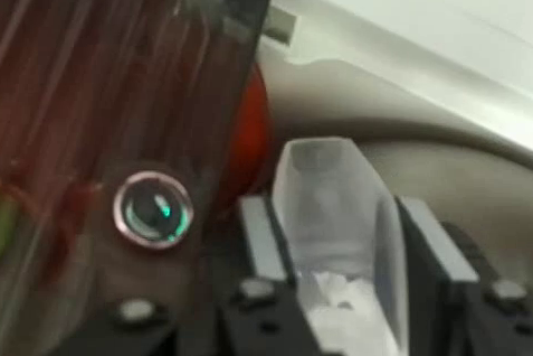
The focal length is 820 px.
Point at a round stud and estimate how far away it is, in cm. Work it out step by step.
Position in the image: (152, 211)
Edges: (115, 195), (190, 225)
Apparent span = sqrt((190 - 115)^2 + (225 - 195)^2) = 81 px
True span ≈ 1.5 cm
Distance from the camera = focal length * true span / apparent span = 820 * 1.5 / 81 = 15.2 cm
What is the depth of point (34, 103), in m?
0.162
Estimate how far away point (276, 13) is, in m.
0.185
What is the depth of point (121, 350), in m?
0.111
